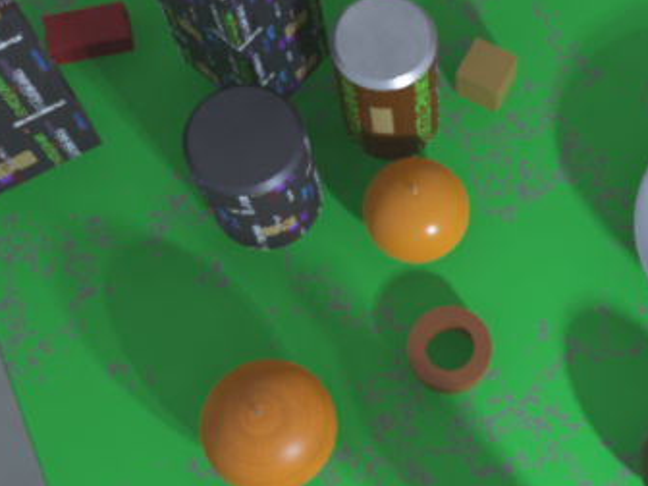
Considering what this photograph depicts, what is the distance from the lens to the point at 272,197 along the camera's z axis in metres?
0.81

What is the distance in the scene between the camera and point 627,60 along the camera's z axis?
3.010 feet

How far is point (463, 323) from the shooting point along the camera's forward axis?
84.8 centimetres

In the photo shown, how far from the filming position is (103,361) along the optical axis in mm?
883

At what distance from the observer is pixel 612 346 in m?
0.85

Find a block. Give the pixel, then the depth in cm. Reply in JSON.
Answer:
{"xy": [89, 33], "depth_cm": 93.6}
